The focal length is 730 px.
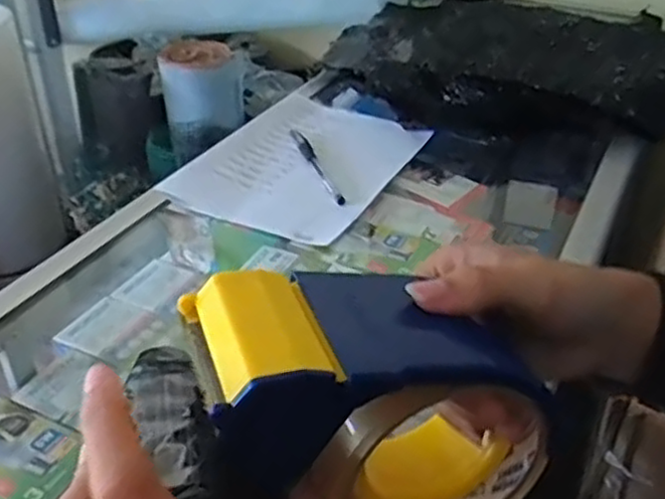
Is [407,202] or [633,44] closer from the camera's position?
[407,202]

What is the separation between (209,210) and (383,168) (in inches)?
6.98

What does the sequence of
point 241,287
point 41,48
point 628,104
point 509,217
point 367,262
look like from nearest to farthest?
point 241,287
point 367,262
point 628,104
point 509,217
point 41,48

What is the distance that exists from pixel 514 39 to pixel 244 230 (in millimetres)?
459

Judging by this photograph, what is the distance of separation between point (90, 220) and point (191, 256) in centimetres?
38.6

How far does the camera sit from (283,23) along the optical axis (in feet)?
4.666

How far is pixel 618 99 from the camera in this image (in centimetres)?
74.7

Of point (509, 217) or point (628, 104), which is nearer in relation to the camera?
point (628, 104)

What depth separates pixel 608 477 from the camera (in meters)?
0.528

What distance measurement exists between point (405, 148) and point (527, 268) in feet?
1.603

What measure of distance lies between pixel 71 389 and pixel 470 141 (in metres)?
0.512

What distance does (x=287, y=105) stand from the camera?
0.819m

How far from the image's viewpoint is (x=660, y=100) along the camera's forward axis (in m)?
0.770

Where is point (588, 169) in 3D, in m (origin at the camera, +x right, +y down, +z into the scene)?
(0.336, -0.105, 0.935)

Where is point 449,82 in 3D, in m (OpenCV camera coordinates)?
(0.129, -0.184, 0.791)

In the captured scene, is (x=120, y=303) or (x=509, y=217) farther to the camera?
(x=509, y=217)

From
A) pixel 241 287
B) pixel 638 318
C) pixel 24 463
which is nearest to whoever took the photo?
pixel 241 287

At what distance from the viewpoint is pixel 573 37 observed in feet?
2.922

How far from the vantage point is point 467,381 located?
23.6 cm

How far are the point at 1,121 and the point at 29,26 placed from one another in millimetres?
485

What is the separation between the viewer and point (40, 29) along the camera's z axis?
172.2 cm

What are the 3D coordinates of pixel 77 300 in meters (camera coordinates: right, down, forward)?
(-0.322, 0.064, 0.954)

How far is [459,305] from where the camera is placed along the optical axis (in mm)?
254
